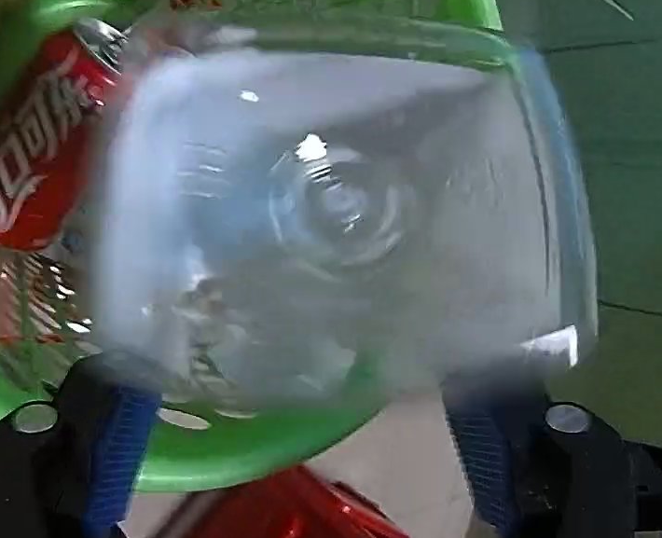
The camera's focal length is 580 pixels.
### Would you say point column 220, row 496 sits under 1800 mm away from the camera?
yes

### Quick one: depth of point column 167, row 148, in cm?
9.1 cm

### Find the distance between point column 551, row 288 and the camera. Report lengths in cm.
8.9 cm

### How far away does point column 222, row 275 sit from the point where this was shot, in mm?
92 mm

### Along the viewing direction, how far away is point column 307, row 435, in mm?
214 mm

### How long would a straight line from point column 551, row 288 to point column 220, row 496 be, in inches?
40.6 in

